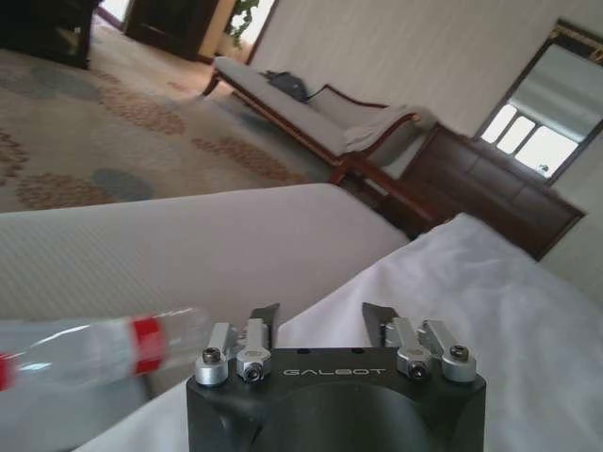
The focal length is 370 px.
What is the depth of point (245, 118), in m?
3.44
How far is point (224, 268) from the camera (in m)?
0.66
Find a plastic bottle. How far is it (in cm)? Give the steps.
Position in the image: (104, 352)
Edges: (98, 322), (111, 381)
Size in pixels = sqrt((111 - 98)**2 + (381 - 322)**2) = 60 px
Actual size ~ 5.8 cm
Distance from the camera = focal length * actual size / size in pixels = 370 * 5.8 / 60 = 35.8 cm
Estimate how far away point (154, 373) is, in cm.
38.7
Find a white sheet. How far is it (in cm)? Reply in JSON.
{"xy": [532, 331], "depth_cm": 66.9}
